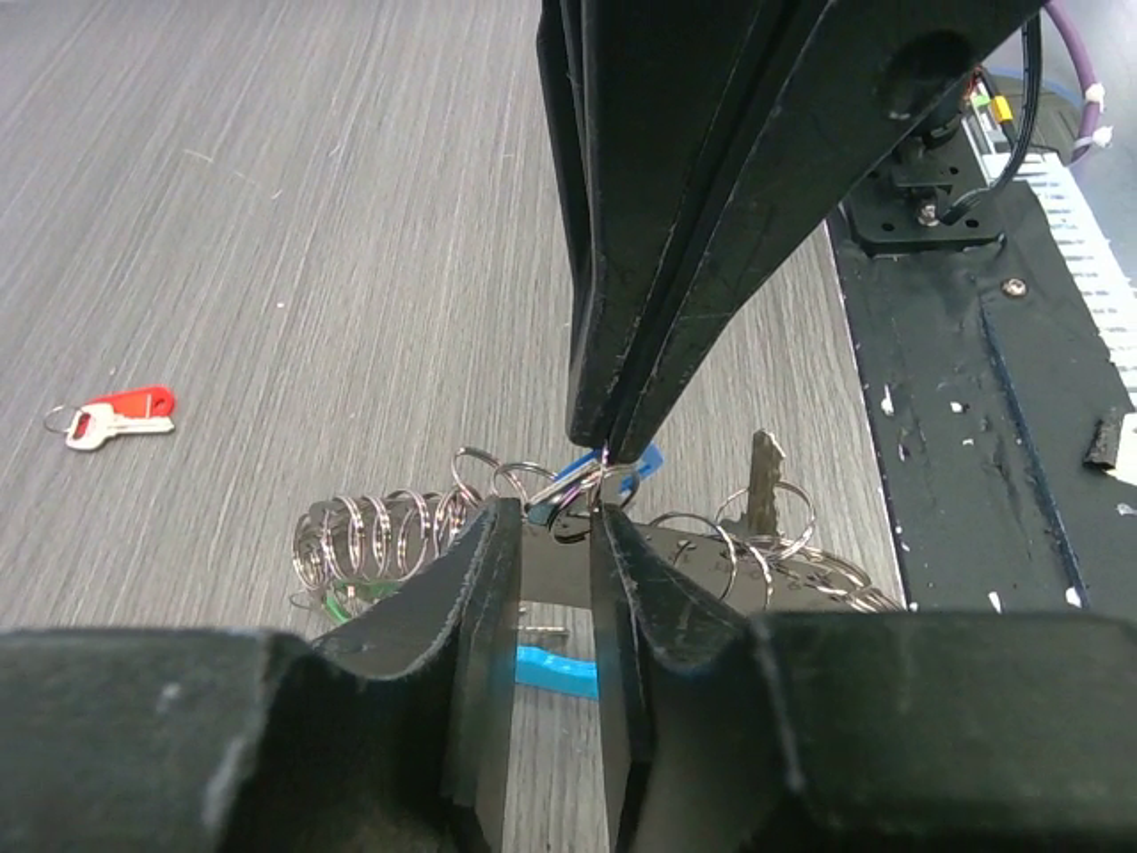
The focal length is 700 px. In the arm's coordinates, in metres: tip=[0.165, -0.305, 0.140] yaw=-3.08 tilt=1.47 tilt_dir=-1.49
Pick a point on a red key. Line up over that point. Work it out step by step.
Red key: pixel (151, 400)
Going straight down, the gripper lands at: (605, 672)
Error right in the picture ~ -0.217 m
Error up in the picture ~ 0.134 m
Picture right, in the arm's axes = (cos(yaw), sin(yaw)) = (cos(-3.08), sin(-3.08)) = (-0.998, -0.062)
Picture up, in the arm's axes = (-sin(yaw), cos(yaw)) = (0.062, -0.998)
Move = error right * picture right + error up * picture up = -0.217 * (-0.998, -0.062) + 0.134 * (0.062, -0.998) = (0.225, -0.120) m
Goal = tip + move = (0.165, -0.305) + (0.225, -0.120) = (0.390, -0.425) m
Length of the move = sqrt(0.225**2 + (-0.120)**2) = 0.255 m
Lined up before moving (within 0.02 m)? 0.255 >= 0.02, so no
